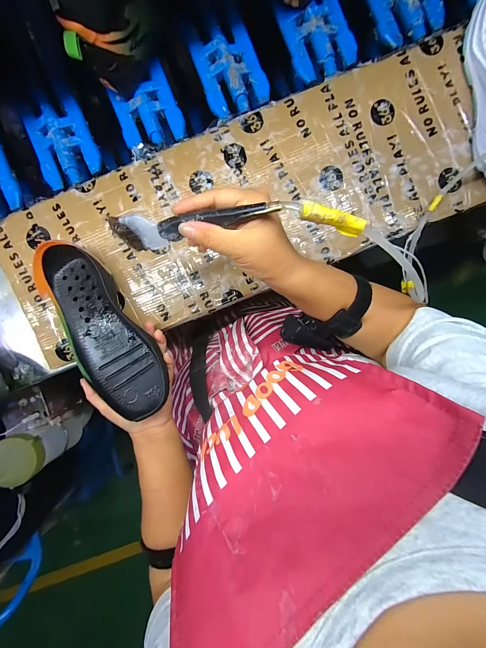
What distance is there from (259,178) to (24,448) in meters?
0.535

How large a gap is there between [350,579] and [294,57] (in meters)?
0.599

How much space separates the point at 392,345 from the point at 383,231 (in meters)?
0.182

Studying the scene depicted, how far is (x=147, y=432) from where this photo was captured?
329 millimetres

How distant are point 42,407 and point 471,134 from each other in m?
0.791

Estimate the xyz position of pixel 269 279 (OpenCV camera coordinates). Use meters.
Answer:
(0.024, -0.041, 0.234)

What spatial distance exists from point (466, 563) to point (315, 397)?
111 millimetres

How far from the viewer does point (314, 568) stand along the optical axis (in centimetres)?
14.3

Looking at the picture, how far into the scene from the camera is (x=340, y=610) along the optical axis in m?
0.128

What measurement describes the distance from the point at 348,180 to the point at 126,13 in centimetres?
35.2

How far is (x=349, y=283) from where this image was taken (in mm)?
262

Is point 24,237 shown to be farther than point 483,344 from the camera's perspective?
Yes

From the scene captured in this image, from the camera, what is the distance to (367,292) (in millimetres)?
274

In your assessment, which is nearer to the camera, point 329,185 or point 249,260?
point 249,260

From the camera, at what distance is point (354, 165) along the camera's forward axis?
35.5 cm

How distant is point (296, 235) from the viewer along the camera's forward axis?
362 millimetres

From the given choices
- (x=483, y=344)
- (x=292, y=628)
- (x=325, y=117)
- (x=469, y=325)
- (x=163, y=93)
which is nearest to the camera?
(x=292, y=628)

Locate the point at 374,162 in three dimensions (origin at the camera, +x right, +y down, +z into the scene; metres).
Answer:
(0.184, -0.227, 0.356)

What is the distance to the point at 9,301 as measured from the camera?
0.377 metres

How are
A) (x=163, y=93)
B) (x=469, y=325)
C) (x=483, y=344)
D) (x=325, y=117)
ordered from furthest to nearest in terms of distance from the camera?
(x=163, y=93) → (x=325, y=117) → (x=469, y=325) → (x=483, y=344)

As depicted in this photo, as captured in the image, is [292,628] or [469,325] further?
[469,325]

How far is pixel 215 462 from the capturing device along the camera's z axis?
0.719 ft

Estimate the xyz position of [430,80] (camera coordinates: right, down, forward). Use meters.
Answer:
(0.257, -0.334, 0.348)
